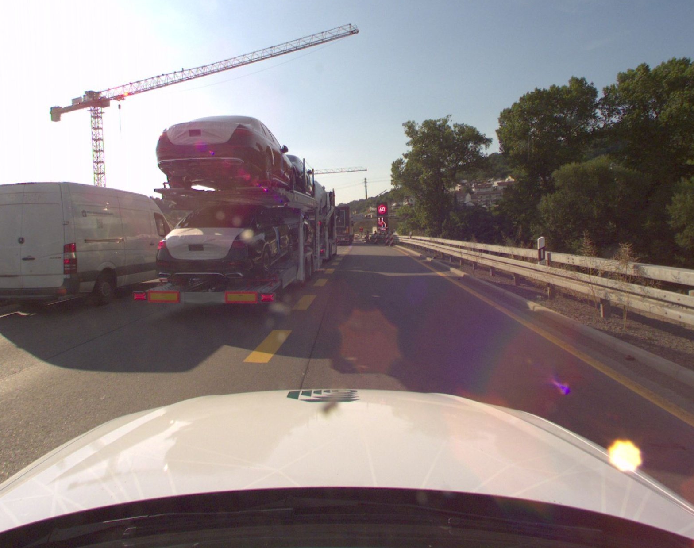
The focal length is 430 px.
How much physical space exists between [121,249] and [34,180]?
8.27 ft

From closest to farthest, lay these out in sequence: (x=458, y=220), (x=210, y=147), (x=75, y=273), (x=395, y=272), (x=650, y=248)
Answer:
(x=210, y=147) → (x=75, y=273) → (x=395, y=272) → (x=650, y=248) → (x=458, y=220)

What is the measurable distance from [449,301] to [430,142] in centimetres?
7476

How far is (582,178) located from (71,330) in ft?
217

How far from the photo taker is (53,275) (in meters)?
7.50

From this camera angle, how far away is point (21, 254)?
287 inches

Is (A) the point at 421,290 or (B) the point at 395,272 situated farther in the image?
(B) the point at 395,272

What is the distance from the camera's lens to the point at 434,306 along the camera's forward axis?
8.39 metres

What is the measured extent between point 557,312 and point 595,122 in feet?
257

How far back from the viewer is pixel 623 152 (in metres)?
65.0

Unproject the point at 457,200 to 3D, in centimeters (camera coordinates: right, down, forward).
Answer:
(2000, -1359, 7941)

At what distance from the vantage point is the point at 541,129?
67.9 meters

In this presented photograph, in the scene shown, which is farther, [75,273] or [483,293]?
[483,293]

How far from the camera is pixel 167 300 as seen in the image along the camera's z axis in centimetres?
707

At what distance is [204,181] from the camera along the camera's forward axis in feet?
26.5

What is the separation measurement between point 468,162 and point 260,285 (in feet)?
253

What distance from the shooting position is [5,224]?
7.26 metres

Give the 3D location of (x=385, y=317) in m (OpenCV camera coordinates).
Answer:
(0.60, 0.70, 7.38)

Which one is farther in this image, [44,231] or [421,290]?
[421,290]

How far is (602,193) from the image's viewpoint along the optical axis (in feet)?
192

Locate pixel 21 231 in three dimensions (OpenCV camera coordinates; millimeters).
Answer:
(-5877, -737, 7264)

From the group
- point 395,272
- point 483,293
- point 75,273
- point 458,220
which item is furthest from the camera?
point 458,220

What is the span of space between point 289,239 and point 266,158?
3.10 metres
